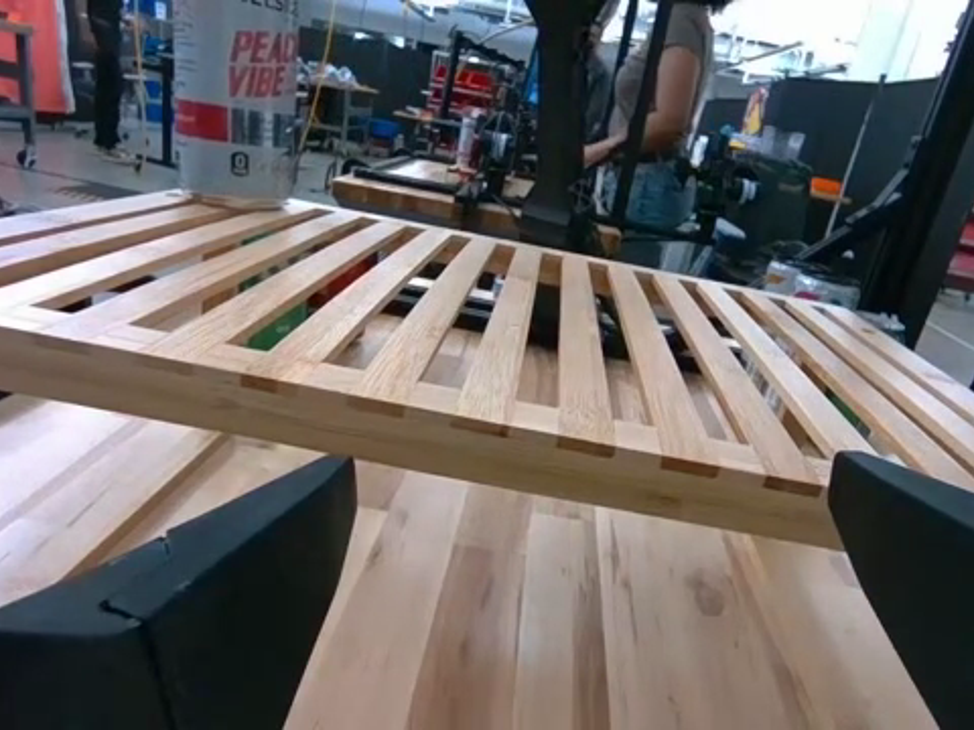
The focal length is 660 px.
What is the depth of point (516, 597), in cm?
35.9
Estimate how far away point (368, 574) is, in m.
0.354
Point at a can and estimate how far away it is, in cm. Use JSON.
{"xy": [236, 92], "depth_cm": 31.6}
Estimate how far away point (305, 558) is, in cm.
8.9
